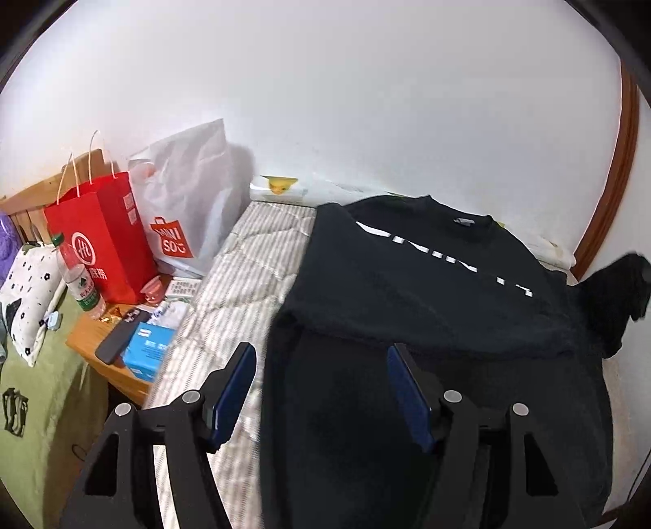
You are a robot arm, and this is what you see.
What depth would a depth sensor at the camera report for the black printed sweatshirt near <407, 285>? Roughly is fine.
12 inches
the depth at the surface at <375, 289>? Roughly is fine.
12 inches
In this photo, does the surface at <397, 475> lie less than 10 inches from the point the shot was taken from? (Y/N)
Y
